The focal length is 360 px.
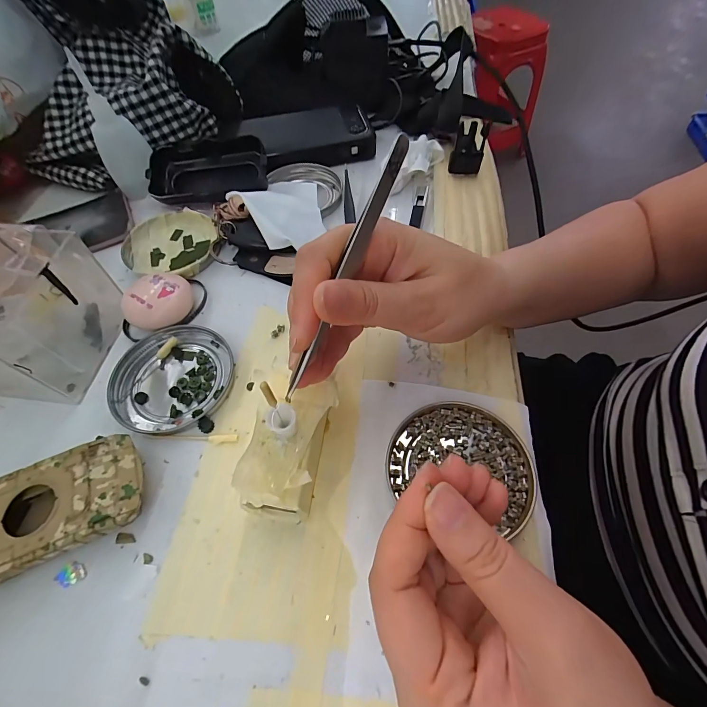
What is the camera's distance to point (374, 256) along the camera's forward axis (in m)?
0.170

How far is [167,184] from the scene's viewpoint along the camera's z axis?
0.345 m

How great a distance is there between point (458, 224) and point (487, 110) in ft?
0.731

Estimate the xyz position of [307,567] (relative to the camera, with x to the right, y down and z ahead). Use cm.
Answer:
(-2.4, 11.2, 18.6)

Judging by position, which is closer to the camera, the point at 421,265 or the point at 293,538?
the point at 421,265

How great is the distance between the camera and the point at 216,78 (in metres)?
0.369

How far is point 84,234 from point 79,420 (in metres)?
0.179

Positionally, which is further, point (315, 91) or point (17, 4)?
point (315, 91)

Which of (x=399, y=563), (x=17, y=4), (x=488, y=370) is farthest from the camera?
(x=17, y=4)

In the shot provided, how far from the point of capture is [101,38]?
327 mm

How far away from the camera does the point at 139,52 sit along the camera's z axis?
1.116ft

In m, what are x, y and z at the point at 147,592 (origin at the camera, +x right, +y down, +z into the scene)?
(-0.106, 0.122, 0.182)

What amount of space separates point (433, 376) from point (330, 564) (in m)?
0.128

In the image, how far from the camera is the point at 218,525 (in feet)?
0.649

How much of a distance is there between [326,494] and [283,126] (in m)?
0.357

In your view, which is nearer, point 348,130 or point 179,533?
point 179,533

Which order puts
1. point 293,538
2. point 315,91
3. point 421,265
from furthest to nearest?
point 315,91
point 293,538
point 421,265

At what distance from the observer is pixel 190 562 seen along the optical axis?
18.8cm

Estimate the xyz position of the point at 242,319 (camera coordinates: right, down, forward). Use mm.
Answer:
(-84, -26, 270)

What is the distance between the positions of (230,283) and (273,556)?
0.662ft

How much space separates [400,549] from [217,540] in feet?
0.392

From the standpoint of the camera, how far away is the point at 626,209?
28.0 centimetres

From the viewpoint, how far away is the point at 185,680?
0.534 feet
